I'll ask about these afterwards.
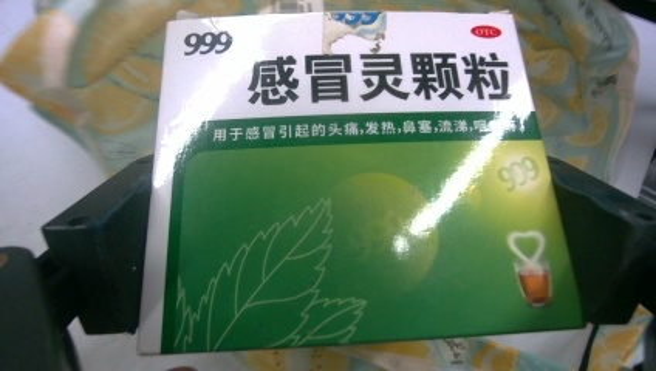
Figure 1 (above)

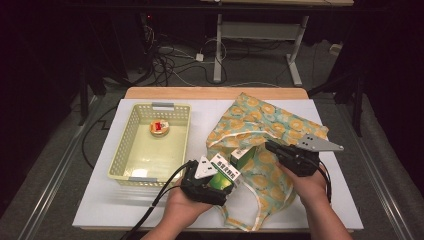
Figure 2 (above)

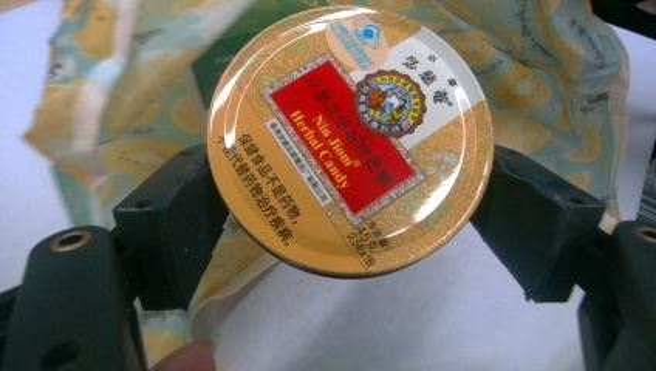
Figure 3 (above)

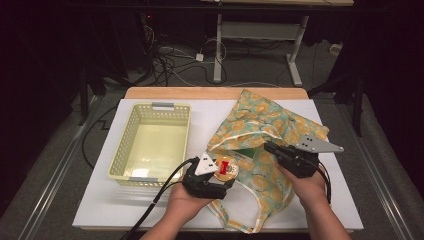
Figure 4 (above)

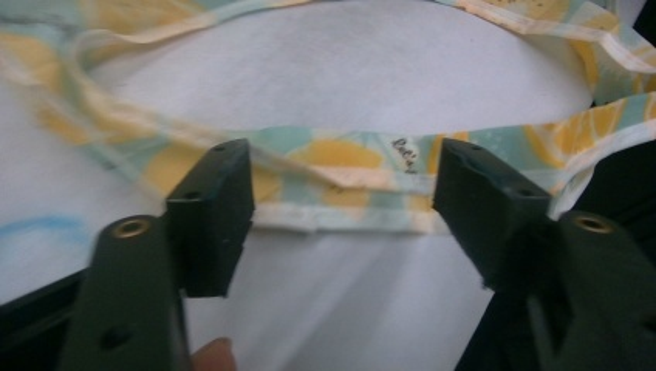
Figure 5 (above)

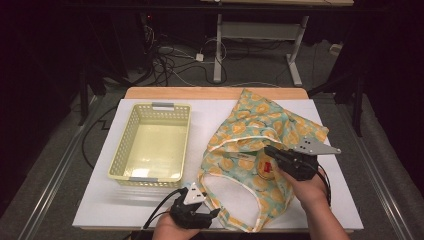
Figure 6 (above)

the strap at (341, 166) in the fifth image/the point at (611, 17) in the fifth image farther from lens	the point at (611, 17) in the fifth image
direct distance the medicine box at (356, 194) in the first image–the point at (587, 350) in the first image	17.7 centimetres
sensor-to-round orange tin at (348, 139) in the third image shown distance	8.2 centimetres
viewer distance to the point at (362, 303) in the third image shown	16.5 centimetres
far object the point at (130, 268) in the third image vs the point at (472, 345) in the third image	the point at (472, 345) in the third image
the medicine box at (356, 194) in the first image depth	7.5 centimetres
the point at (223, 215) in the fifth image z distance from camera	7.0 centimetres
